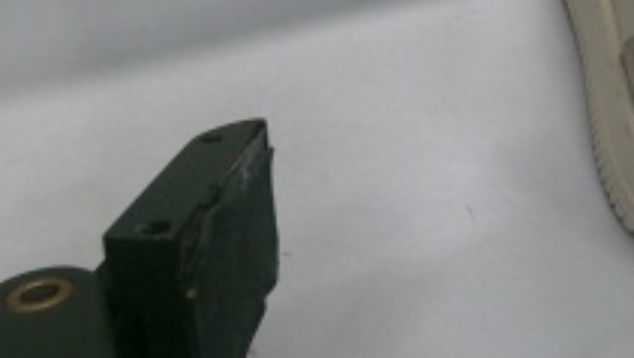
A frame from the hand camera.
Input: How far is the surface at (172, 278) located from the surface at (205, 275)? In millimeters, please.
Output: 5mm
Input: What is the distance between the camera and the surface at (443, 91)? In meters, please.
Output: 0.162m
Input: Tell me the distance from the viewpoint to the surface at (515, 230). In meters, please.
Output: 0.145m
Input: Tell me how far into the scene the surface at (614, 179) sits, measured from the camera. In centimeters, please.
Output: 14.5cm
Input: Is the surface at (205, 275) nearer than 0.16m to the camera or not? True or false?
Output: true
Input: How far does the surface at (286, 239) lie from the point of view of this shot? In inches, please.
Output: 5.6in
